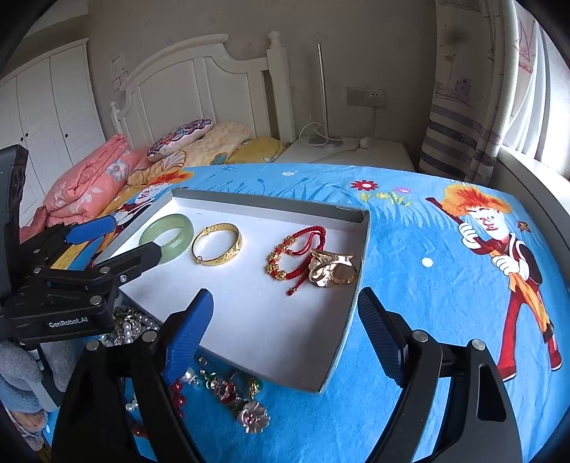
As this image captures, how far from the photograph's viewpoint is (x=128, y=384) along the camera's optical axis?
0.120 meters

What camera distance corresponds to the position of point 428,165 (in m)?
0.611

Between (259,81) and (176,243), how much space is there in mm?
973

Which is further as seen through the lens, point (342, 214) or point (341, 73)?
point (341, 73)

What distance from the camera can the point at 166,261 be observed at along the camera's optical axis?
8.83 inches

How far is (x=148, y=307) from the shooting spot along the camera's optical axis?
183 millimetres

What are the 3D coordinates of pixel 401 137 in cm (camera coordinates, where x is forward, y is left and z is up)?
(85.1, -53.4, 45.7)

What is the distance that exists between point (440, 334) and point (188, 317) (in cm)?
17.6

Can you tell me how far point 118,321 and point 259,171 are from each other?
1.048 feet

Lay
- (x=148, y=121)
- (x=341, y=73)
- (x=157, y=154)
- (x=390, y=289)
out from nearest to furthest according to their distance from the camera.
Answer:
(x=390, y=289), (x=341, y=73), (x=157, y=154), (x=148, y=121)

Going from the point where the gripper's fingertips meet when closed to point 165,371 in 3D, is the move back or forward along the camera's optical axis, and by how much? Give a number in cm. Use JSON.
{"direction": "back", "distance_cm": 7.2}

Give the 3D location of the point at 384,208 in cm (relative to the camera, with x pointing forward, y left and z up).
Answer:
(25.8, -12.5, 3.4)

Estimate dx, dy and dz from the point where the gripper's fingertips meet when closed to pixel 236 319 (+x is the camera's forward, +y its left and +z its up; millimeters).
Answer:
(39, 42, -33)

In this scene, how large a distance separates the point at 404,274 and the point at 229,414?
186 mm

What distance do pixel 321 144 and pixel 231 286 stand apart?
2.678ft

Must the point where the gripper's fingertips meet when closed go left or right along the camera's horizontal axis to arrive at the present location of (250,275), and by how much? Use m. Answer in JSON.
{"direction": "left", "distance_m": 0.034}

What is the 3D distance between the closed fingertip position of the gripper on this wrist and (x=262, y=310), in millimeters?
54

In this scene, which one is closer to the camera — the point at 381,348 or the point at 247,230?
the point at 381,348

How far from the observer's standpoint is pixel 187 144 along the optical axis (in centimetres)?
85.6

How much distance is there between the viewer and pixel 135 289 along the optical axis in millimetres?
201

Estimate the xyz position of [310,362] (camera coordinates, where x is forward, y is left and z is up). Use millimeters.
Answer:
(135, -17, -89)

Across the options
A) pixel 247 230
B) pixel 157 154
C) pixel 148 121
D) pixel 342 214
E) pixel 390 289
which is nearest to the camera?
pixel 390 289

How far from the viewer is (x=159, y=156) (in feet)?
2.797

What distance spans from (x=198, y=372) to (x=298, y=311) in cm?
9.4

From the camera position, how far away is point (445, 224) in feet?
0.728

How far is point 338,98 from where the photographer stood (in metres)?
0.840

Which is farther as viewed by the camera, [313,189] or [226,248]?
[313,189]
